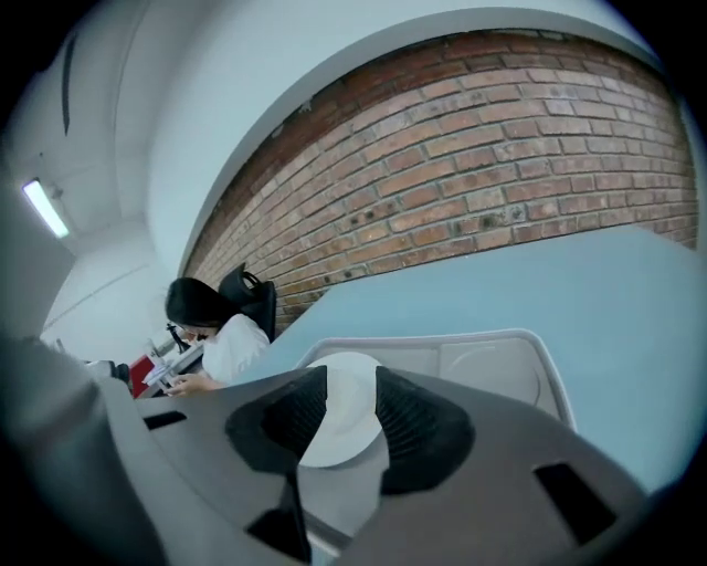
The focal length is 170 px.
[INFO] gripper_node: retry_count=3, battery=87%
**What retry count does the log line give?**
The log line gives a retry count of 3.

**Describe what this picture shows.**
A gripper with black fingers is over a pale tray and a round white item on a light blue table, with a brick wall behind and a dark-haired person in a white top sitting to the left.

**Please tell me the depth of the plate at column 345, row 367 as seen from the camera. (Unit: m)**
about 0.231 m

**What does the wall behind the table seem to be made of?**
It seems to be made of bricks.

**Report the depth value at the spot at pixel column 355, row 239. (Unit: m)**
about 0.586 m

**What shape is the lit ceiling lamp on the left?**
It is a long, narrow bar.

**camera to the tray at column 491, row 369 distance pls
(Unit: m)**
about 0.132 m

